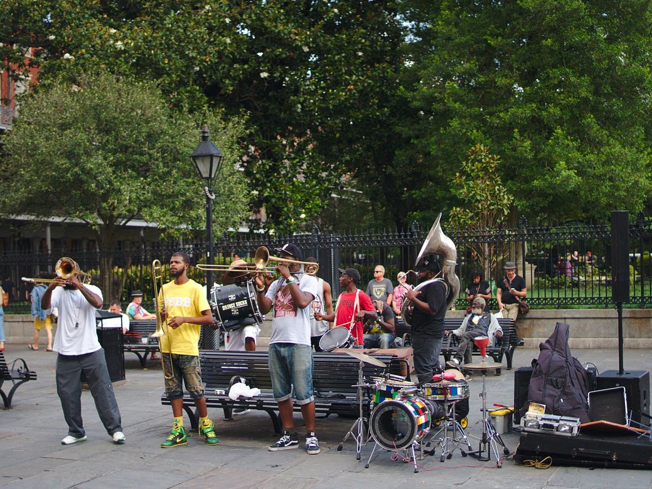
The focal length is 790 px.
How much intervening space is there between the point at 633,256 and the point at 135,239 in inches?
1326

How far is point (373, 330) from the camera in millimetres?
11221

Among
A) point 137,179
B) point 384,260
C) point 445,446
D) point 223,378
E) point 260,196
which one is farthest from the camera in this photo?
point 260,196

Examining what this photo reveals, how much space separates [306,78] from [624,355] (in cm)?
1293

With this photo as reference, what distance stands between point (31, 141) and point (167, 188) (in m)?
3.46

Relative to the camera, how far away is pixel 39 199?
20.2 m

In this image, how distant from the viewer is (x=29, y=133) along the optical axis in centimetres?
1952

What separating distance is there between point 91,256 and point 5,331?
140 inches

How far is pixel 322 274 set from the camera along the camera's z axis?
1624 cm

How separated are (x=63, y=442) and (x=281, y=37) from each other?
53.8ft

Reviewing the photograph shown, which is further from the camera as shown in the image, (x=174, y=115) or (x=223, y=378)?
(x=174, y=115)

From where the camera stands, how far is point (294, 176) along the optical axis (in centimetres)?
2342

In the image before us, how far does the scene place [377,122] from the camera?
2533cm

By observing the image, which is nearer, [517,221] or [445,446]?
[445,446]

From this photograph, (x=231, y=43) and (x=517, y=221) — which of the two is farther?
(x=517, y=221)

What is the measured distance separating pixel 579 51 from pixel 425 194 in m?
6.62

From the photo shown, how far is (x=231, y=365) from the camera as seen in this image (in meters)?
8.23

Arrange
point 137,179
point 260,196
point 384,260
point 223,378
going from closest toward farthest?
point 223,378 < point 384,260 < point 137,179 < point 260,196

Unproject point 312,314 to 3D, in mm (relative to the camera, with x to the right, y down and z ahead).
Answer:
(-165, 842, 9447)

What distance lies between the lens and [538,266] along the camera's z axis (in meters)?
15.5

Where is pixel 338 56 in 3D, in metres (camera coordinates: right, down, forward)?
(0.37, -5.48, 23.01)

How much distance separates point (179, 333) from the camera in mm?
7396

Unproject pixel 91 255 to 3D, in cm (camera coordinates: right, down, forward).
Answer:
(-553, 27, 1861)
